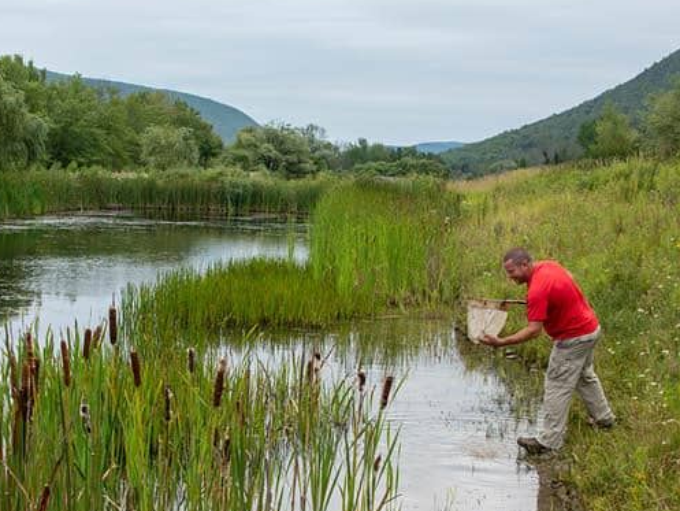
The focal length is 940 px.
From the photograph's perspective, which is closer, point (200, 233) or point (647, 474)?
point (647, 474)

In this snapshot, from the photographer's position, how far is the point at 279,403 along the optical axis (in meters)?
5.82

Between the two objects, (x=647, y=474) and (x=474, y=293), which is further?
(x=474, y=293)

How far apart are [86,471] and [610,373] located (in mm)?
5412

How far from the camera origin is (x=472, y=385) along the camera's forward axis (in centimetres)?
851

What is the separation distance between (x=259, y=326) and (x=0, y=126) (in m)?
26.5

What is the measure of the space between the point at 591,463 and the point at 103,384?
10.3 feet

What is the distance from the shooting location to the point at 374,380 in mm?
8350

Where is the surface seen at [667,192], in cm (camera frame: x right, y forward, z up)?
(478, 1459, 93)

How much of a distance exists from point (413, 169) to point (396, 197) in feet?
146

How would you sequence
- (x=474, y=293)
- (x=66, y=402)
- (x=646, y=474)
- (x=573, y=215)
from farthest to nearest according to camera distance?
1. (x=573, y=215)
2. (x=474, y=293)
3. (x=646, y=474)
4. (x=66, y=402)

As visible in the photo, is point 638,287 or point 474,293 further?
point 474,293

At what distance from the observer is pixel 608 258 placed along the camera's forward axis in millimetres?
10917

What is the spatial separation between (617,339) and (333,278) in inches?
196

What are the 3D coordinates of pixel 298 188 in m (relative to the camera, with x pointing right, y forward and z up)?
(-1.75, 39.61, 2.81)

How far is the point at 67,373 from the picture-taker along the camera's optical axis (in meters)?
2.93

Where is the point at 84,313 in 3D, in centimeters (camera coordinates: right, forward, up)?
(-314, 1131, -71)

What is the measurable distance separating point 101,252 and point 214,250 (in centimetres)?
268

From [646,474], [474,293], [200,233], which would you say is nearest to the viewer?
[646,474]

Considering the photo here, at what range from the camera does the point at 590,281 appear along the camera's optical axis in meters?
10.2

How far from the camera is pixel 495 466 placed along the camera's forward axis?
624 cm

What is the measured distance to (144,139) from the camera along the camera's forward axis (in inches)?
2884

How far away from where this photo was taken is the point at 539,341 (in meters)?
9.49
